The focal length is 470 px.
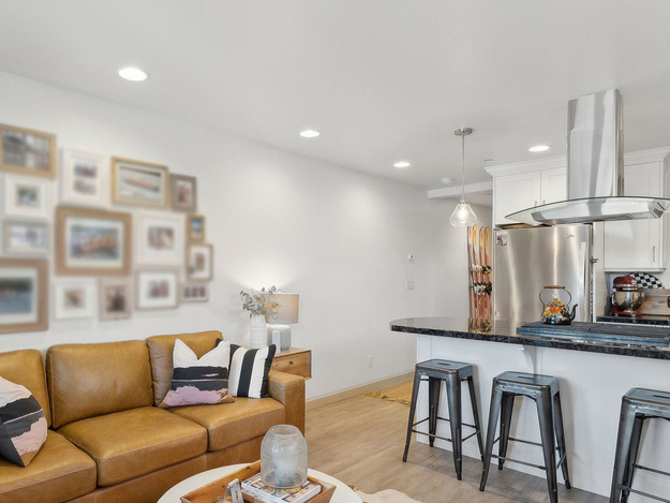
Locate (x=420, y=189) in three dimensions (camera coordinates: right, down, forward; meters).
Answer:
(1.10, -0.81, 6.57)

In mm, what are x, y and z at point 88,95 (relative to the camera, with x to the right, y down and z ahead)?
(-1692, -1056, 3081)

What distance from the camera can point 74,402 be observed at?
2.59m

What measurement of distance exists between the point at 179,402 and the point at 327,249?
8.21 feet

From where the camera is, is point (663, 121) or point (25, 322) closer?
point (25, 322)

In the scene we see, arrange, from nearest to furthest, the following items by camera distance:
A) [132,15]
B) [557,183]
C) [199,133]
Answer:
[132,15], [199,133], [557,183]

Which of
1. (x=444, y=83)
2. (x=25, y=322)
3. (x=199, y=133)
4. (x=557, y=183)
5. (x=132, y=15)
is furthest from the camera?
(x=557, y=183)

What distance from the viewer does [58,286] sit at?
2.81 metres

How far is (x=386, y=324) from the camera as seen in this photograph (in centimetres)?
579

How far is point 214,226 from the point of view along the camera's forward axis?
12.5ft

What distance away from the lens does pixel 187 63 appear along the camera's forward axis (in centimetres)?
269

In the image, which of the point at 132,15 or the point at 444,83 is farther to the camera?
the point at 444,83

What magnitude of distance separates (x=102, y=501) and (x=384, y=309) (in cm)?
410

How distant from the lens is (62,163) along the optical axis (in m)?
2.90

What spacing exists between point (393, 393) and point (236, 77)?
12.5 ft

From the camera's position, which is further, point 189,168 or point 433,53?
point 189,168

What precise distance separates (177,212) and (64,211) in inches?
33.5

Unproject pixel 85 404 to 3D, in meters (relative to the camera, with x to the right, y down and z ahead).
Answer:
(-1.52, 0.93, 2.62)

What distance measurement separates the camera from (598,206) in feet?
11.1

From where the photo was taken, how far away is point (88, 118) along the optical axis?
10.1ft

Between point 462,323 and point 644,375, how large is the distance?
1164 mm

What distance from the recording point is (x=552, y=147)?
15.4 ft

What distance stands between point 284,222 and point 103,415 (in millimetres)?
2410
